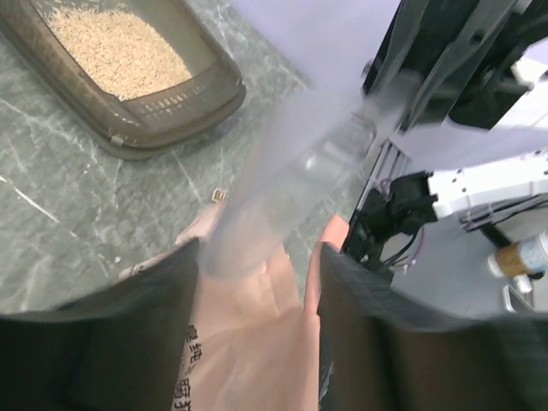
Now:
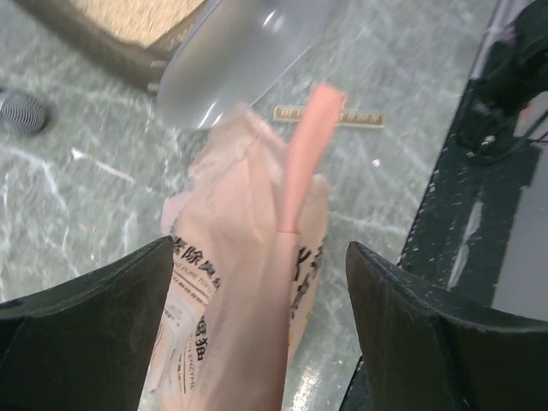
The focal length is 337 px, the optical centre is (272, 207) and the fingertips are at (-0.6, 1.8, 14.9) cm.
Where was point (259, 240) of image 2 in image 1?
[277, 317]
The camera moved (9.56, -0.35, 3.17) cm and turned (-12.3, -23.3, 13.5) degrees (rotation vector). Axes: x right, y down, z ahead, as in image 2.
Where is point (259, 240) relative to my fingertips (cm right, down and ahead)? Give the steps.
Match in image 1: (277, 317)
Lens distortion: small
Corrected for the turn = (277, 317) rotated by (12.3, 23.3, -13.5) degrees = (438, 227)
Shift in x = 438 − 259 = 179 px
Pixels from centre = 438 − 272 = 166 px
Depth = (focal length × move right − pixels from centre × move ahead) / shift = (337 × 9.56 − 166 × 3.17) / 179 = (3221.72 − 526.22) / 179 = 2695.5 / 179 = 15.1 cm
Right of the camera = (x − centre x) × depth / focal length = (259 − 272) × 15.1 / 337 = -0.6 cm
Down from the camera = (y − centre y) × depth / focal length = (240 − 207) × 15.1 / 337 = 1.5 cm
Offset = (right, down, depth) − fingertips = (-0.6, 1.5, 15.1) − (-0.6, 1.8, 14.9) = (0.0, -0.3, 0.2) cm
Between the fingers? yes
